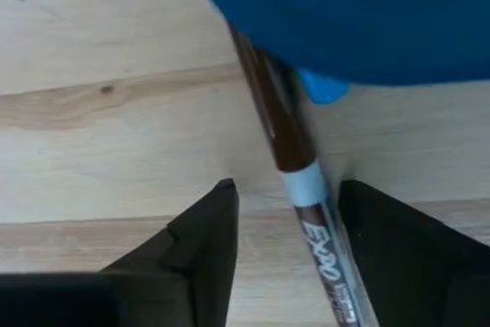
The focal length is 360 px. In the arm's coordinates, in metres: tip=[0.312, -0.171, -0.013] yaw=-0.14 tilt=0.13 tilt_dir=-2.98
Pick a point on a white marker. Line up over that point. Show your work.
White marker: at (314, 243)
Where the gripper would land: (289, 192)
Gap right in the picture: about 0.008 m
Gap up in the picture: about -0.012 m
Picture right, in the arm's axes = (cos(yaw), sin(yaw)) = (cos(-0.14), sin(-0.14)) = (0.990, -0.140)
Picture up, in the arm's axes = (-sin(yaw), cos(yaw)) = (0.140, 0.990)
Move = gap right * picture right + gap up * picture up = 0.008 * (0.990, -0.140) + (-0.012) * (0.140, 0.990) = (0.006, -0.013) m
New position = tip + move = (0.312, -0.171) + (0.006, -0.013) = (0.318, -0.184) m
Distance to move = sqrt(0.006^2 + (-0.013)^2) = 0.014 m
Already lined up (within 0.02 m)? 0.014 < 0.02, so yes
